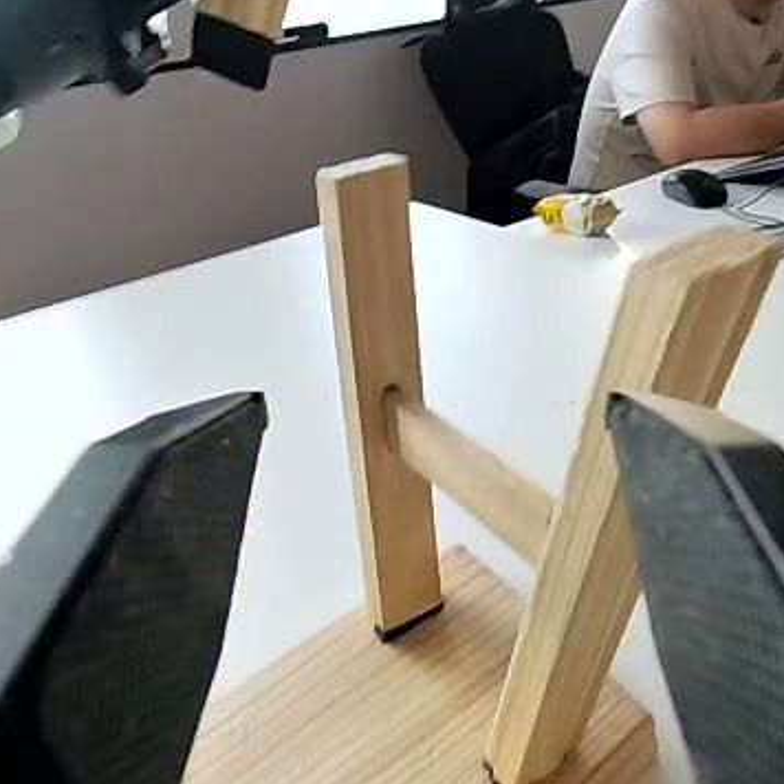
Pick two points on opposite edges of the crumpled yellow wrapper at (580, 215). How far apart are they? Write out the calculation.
Real size: about 10.1 cm
Edges: (536, 215), (617, 215)
Size in pixels = 617 - 536 = 81 px
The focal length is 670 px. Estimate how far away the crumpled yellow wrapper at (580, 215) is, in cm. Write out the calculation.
Depth = focal length * real size / size in pixels = 670 * 10.1 / 81 = 83.5 cm
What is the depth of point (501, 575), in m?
0.353
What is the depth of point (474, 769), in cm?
26.7
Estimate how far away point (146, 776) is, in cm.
6.9
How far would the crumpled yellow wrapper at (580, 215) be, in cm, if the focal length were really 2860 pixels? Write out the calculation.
Depth = focal length * real size / size in pixels = 2860 * 10.1 / 81 = 356.6 cm
